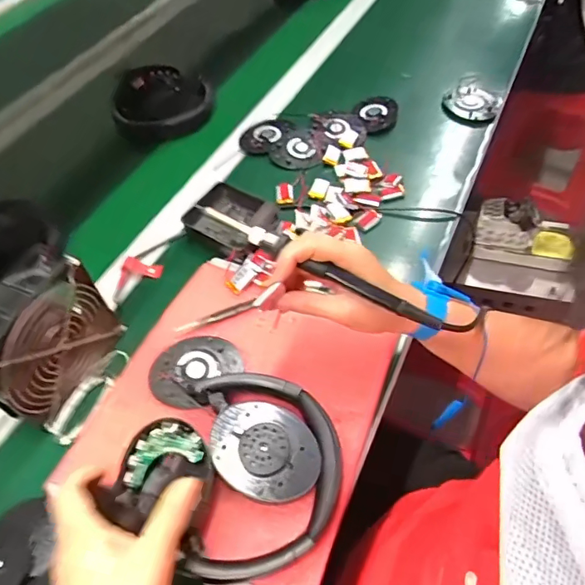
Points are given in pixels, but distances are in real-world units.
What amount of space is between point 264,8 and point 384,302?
100.8 cm

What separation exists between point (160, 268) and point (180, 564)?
31.2 cm

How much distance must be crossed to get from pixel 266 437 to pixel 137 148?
53.2 cm

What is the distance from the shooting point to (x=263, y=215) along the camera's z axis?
556mm

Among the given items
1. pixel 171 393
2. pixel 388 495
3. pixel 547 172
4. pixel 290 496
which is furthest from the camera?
pixel 547 172

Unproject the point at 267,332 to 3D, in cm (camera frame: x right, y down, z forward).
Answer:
(-2.5, 4.0, 48.6)

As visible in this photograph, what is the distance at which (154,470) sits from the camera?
0.392 meters

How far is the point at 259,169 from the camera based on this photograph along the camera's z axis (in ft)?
2.164

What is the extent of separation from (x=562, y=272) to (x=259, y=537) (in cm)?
58.8

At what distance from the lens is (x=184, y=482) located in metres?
0.327

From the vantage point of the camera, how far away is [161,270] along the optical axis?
55.3cm

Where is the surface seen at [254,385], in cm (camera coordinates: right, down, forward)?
(-3.3, 8.1, 42.3)

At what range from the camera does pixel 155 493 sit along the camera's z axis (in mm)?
381

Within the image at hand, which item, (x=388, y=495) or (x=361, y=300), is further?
(x=388, y=495)

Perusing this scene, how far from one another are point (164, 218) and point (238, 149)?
6.05 inches

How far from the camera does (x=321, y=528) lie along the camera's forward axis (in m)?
0.350

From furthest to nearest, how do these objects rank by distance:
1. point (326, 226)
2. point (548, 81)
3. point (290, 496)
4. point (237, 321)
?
point (548, 81)
point (326, 226)
point (237, 321)
point (290, 496)

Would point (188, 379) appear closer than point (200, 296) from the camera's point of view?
Yes

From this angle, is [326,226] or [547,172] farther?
[547,172]

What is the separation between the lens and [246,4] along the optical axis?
1.117m

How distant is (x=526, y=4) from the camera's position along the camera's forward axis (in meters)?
1.033

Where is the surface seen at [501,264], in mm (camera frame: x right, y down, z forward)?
(316, -42, 735)

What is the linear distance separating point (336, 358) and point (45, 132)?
0.565 metres
